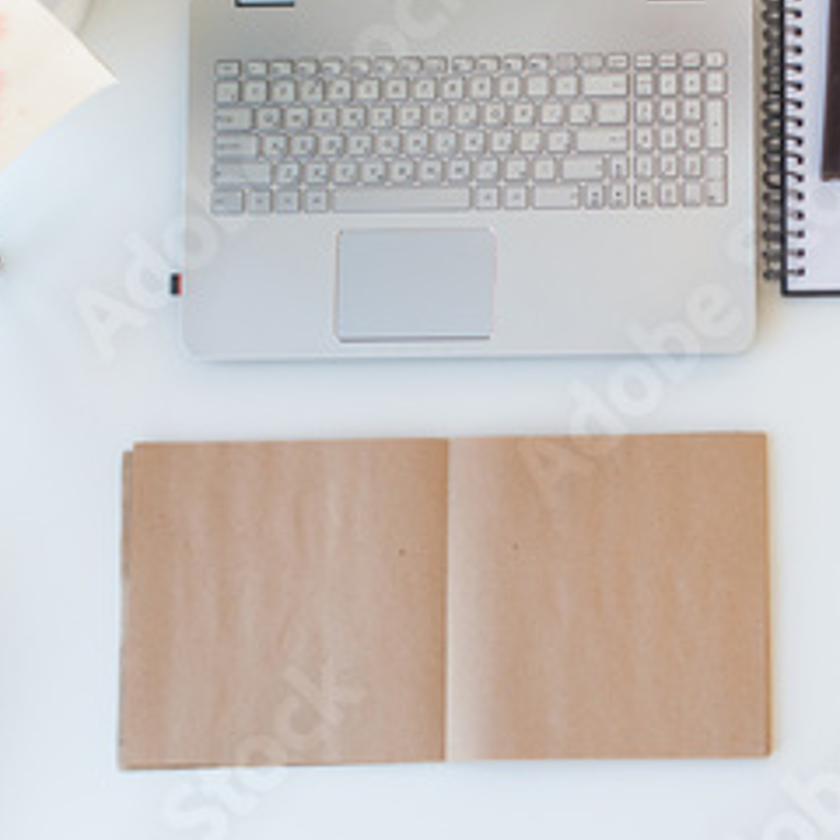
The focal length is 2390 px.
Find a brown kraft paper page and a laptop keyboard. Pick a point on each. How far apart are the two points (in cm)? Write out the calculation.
Brown kraft paper page: pixel (285, 603), depth: about 156.9 cm
Laptop keyboard: pixel (470, 134), depth: about 159.1 cm
Gap across the image: about 33.1 cm
Depth gap = 159.1 - 156.9 = 2.2 cm
Distance = sqrt(gap across the image^2 + depth gap^2) = sqrt(33.1^2 + 2.2^2) = 33.2 cm
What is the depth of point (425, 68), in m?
1.597
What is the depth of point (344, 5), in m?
1.603
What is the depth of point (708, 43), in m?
1.596
